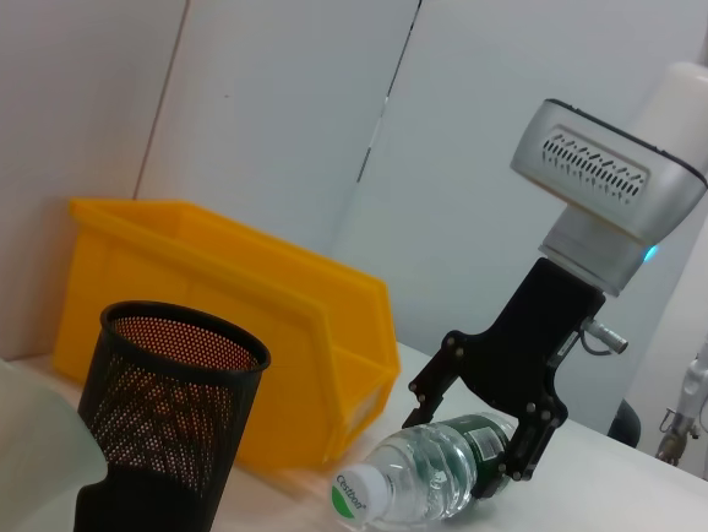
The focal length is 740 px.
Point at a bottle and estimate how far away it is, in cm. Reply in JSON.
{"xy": [431, 471], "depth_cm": 45.6}
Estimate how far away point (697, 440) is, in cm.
211.1
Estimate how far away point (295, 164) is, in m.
0.761
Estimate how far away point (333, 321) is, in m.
0.562
